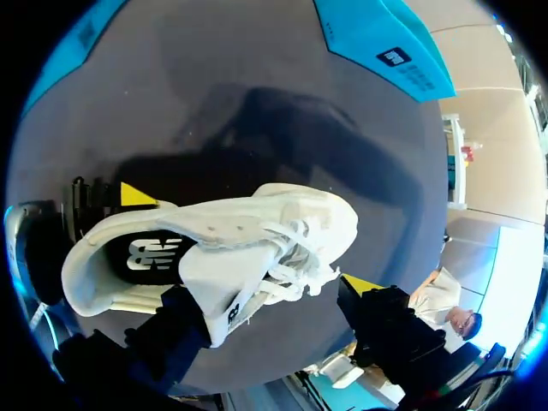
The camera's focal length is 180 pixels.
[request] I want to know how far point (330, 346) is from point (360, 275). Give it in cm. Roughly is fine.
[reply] Roughly 19 cm in a straight line.
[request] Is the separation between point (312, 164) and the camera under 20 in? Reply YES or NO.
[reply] YES
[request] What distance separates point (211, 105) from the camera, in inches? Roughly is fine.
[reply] Point (211, 105) sits about 6 in away.
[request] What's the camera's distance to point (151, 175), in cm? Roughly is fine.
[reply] Its depth is about 15 cm.
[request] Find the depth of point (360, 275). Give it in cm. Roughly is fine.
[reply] I'd say 31 cm.
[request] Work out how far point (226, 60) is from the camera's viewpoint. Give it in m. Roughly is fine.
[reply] Point (226, 60) sits about 0.16 m away.
